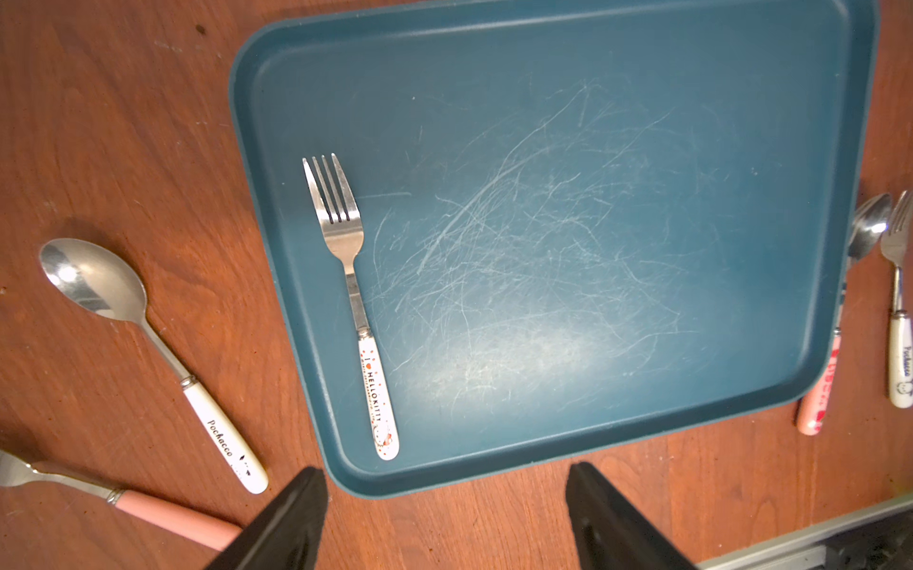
1. If I slice the image with a vertical cut through the gripper, which piece, left or right, would not contain the fork at (351, 296)?
Right.
2. Which way does the white-handled steel spoon at (148, 335) travel if it's shoved outward, away from the photo's middle, right or left?
Left.
3. In this photo, which edge of the white-handled steel spoon at (148, 335) faces toward the fork at (351, 296): right or left?
Right.
